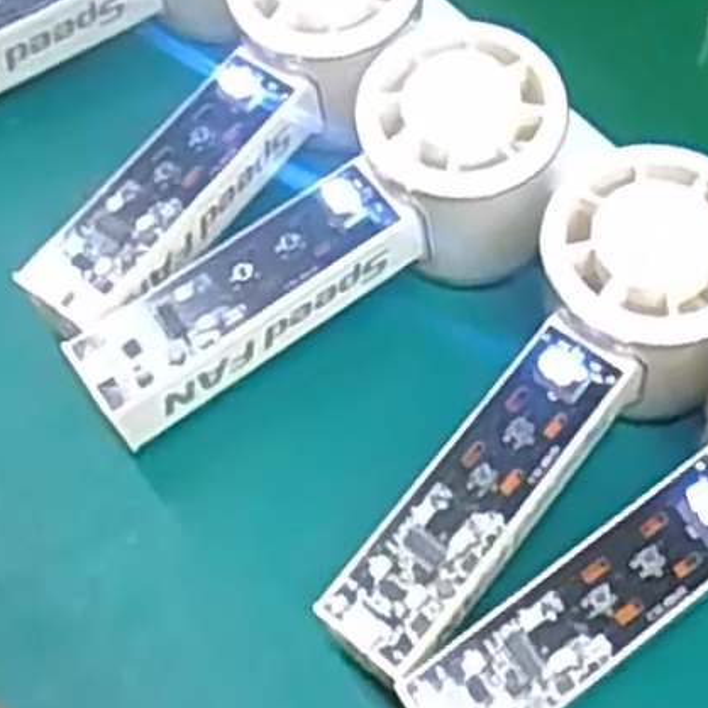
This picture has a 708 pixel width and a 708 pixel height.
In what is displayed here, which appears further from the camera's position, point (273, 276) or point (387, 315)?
point (387, 315)

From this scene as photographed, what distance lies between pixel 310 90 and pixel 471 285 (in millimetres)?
75

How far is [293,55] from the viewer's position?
1.128 feet

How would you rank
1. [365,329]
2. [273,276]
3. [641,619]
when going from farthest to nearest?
1. [365,329]
2. [273,276]
3. [641,619]

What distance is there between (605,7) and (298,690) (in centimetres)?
106.5

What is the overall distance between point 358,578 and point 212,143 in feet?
0.429

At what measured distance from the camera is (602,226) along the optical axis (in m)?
0.309

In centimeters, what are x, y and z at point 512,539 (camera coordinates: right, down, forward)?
(3.8, 4.4, 29.7)

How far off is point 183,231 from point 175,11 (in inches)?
3.89

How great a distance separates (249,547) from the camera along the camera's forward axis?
0.329 m

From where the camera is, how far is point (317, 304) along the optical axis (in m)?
0.336

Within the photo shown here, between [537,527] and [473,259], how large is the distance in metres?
0.083

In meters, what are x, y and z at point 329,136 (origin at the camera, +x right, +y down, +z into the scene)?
(-0.008, -0.067, 0.372)

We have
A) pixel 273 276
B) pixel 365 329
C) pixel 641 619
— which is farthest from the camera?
pixel 365 329

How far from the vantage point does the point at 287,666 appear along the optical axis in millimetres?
312

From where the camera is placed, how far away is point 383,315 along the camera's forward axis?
0.360 m

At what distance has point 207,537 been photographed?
1.088 feet

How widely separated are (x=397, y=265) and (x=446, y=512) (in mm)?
80

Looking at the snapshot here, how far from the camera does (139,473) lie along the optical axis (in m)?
0.336

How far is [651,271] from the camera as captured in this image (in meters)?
0.303

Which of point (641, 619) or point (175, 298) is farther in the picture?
point (175, 298)

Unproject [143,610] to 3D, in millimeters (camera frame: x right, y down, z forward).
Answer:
(-52, 64, 320)

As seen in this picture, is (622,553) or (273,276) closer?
(622,553)
